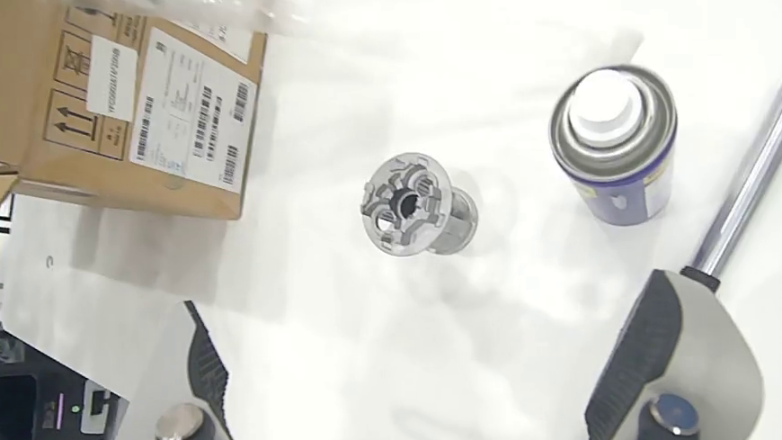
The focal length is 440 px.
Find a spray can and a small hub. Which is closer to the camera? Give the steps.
Spray can: at (618, 158), depth ≈ 15.3 cm
Small hub: at (413, 206), depth ≈ 24.0 cm
Compare the depths: 15.3 < 24.0
Closer to the camera: spray can
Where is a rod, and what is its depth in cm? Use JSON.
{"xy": [758, 166], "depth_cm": 20.6}
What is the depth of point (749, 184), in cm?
20.8
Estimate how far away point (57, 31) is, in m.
0.249
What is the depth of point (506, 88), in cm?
27.9
